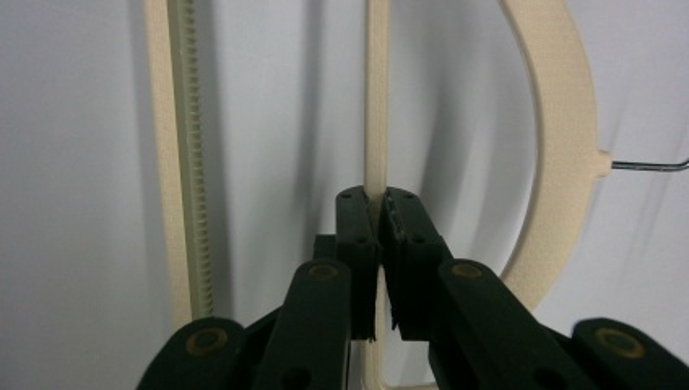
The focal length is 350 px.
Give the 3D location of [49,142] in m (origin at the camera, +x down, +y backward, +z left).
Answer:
(-0.015, -0.102, 0.085)

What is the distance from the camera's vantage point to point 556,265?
9.4cm

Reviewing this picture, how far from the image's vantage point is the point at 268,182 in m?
0.121

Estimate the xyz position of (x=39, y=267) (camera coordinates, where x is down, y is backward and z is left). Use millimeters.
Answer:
(22, -107, 93)

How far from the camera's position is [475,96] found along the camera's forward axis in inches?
5.33

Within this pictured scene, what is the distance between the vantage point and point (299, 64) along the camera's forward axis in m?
0.116

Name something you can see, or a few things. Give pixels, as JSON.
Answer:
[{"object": "hanger", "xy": [374, 98]}]

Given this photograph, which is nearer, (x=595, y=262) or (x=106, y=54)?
(x=106, y=54)

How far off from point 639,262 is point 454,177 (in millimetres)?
121

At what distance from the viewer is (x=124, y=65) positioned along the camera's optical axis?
0.103 meters

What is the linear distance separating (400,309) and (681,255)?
0.652 feet

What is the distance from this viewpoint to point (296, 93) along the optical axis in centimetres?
11.8

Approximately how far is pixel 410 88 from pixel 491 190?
55 mm

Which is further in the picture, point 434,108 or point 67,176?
point 434,108

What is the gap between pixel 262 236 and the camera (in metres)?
0.124

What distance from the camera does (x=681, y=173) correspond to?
0.571ft

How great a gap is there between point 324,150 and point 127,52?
66mm

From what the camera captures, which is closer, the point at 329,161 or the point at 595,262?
the point at 329,161
